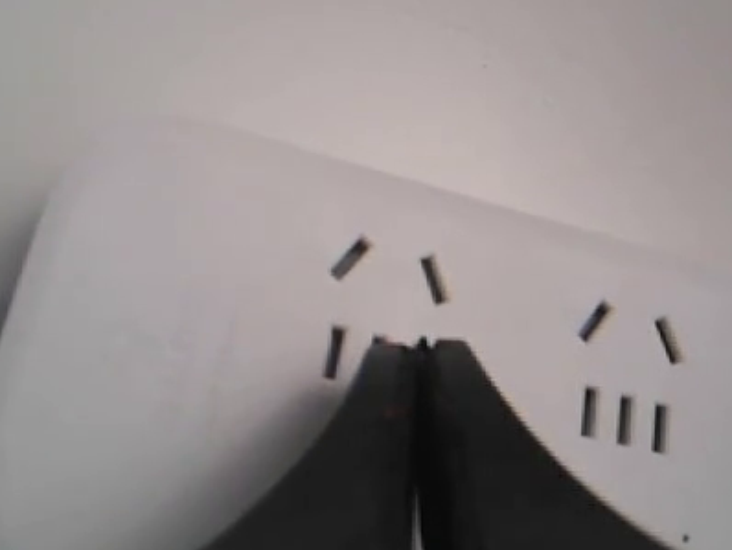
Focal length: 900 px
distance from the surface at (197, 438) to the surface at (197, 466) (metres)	0.003
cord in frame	NO
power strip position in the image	(175, 357)
